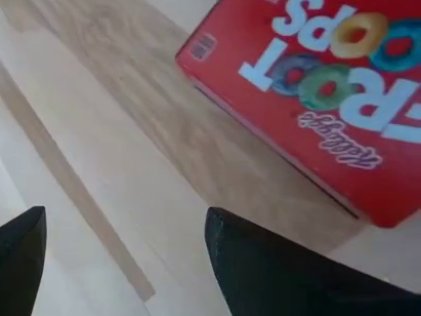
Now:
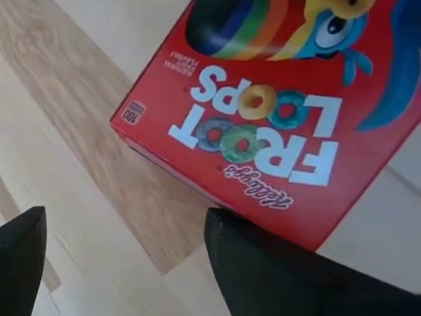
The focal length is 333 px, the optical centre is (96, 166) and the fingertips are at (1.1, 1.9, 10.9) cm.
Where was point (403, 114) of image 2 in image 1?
out of view
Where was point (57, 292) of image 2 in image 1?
[151, 302]
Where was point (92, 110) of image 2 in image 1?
[175, 97]
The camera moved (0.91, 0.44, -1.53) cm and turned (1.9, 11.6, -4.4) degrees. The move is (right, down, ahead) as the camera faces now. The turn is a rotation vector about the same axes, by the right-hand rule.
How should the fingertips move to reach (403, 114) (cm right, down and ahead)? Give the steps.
Match in image 1: out of view, so can't triangulate
Depth: about 7.3 cm
Right of the camera: about 6.9 cm
Down from the camera: about -1.1 cm
Offset = (right, down, depth) - fingertips = (6.9, -1.1, 7.3) - (1.1, 1.9, 10.9) = (5.8, -3.0, -3.6) cm
If I closed now, would that point be between the fingertips? no
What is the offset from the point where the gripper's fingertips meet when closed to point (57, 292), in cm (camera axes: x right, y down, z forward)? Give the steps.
Match in image 1: (151, 302)
Lens distortion: small
Corrected for the turn = (151, 302) rotated by (-1.9, -11.6, 4.4) degrees = (72, 315)
Disparity in y = 315 - 292 = 23 px
Pixels from centre = 315 - 166 = 149 px
Depth = (focal length * move down - pixels from centre * move ahead) / disparity = (333 * 0.44 - 149 * (-1.53)) / 23 = (146.52 - (-227.97)) / 23 = 374.49 / 23 = 16.3 cm
Right of the camera = (x - centre x) * depth / focal length = (57 - 96) * 16.3 / 333 = -1.9 cm
Down from the camera = (y - centre y) * depth / focal length = (292 - 166) * 16.3 / 333 = 6.2 cm
Offset = (right, down, depth) - fingertips = (-1.9, 6.2, 16.3) - (1.1, 1.9, 10.9) = (-3.0, 4.3, 5.4) cm
If I closed now, would that point be between the fingertips? no
